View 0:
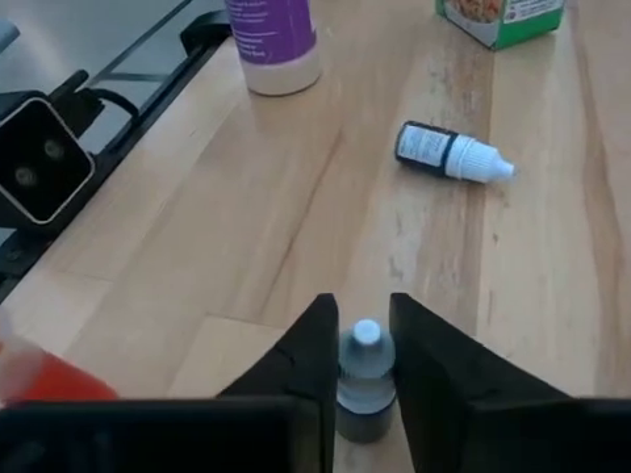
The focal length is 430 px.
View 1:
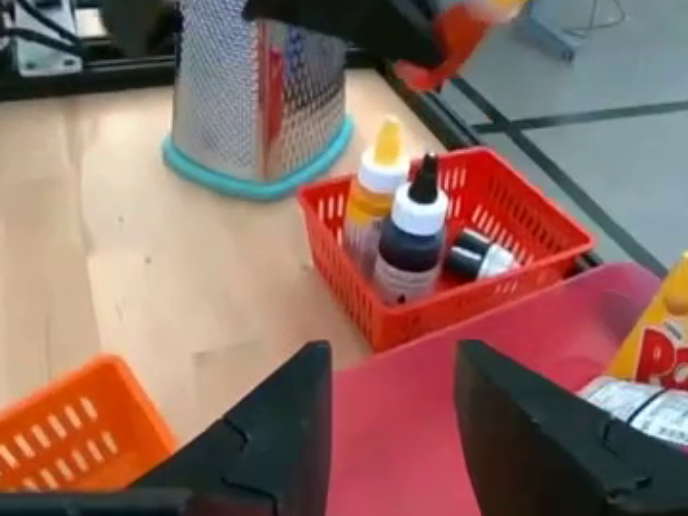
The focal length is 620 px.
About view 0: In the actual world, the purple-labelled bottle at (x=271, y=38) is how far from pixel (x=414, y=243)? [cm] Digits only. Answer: 13.6
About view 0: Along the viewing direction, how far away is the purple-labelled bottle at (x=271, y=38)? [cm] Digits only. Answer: 22.3
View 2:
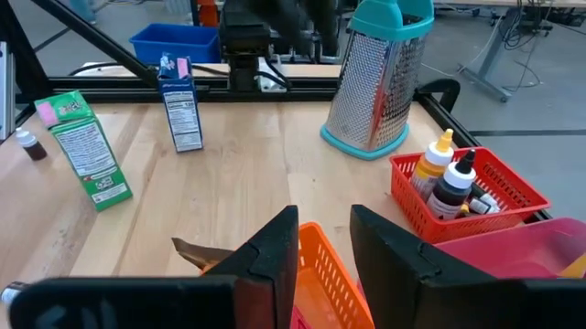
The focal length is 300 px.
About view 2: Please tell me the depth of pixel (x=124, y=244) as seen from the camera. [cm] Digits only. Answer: 32.5
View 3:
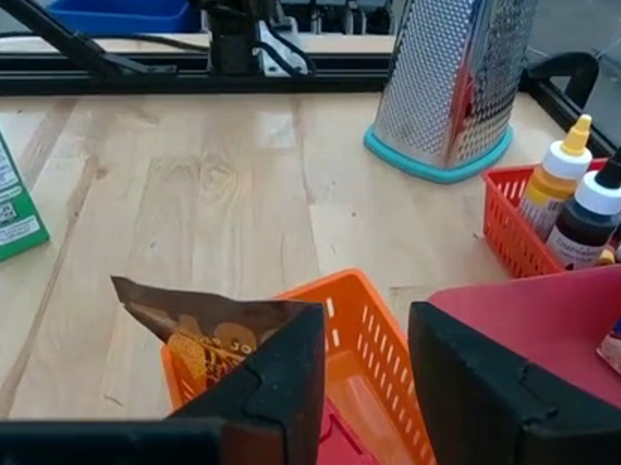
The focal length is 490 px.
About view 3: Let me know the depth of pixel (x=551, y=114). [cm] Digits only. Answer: 55.8
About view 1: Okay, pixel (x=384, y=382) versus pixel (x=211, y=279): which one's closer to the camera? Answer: pixel (x=384, y=382)
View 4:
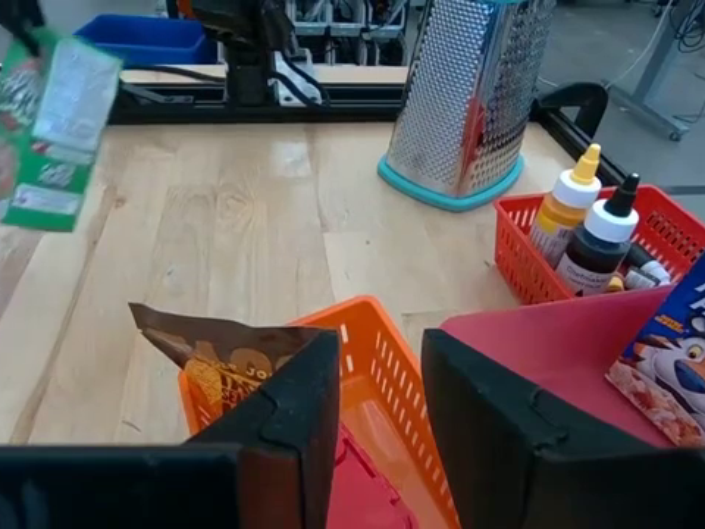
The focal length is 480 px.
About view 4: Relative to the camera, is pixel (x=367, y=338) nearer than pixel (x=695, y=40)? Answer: yep
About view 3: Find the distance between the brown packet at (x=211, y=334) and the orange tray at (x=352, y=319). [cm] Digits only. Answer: 10.9
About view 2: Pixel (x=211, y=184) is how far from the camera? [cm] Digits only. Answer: 40.3
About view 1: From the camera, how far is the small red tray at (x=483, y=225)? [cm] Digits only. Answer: 44.7
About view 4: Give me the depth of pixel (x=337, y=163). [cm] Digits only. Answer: 50.4
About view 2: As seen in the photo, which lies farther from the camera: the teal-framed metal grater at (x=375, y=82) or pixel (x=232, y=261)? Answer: teal-framed metal grater at (x=375, y=82)
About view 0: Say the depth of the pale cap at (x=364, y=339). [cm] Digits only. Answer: 9.3
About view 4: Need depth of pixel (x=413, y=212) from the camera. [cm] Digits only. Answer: 45.1
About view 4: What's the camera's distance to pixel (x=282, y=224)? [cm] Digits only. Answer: 42.2
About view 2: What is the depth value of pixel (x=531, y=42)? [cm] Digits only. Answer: 355.9
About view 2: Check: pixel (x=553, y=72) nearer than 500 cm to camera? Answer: yep
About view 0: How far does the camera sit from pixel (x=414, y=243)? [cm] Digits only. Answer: 16.5
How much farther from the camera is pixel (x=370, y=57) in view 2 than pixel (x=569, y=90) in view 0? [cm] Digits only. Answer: 17.7
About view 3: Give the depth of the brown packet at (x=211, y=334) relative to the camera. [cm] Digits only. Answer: 18.8
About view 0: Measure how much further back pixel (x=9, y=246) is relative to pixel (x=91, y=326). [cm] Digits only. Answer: 3.3
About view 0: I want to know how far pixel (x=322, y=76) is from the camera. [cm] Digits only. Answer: 25.8
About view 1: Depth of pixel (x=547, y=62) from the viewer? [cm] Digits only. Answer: 277.6
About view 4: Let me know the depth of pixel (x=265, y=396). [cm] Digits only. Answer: 7.2
